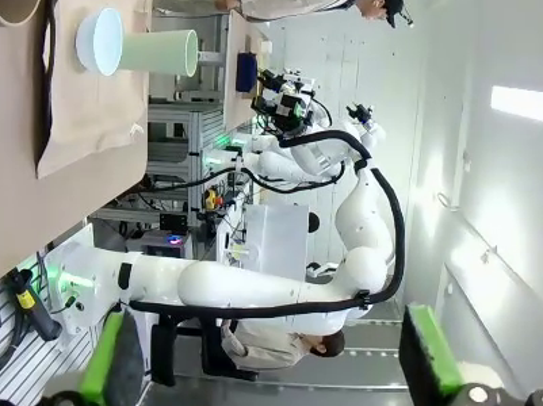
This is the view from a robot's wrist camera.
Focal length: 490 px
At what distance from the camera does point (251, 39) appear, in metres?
It's 2.746 metres away.
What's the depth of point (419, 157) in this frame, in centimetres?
Its depth is about 503.1 centimetres.
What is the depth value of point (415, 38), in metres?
Its depth is about 4.752 metres.
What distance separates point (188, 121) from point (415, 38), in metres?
Roughly 3.272 metres.
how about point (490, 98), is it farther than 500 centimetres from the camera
no
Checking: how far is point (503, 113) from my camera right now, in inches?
Its depth is about 118.4 inches.
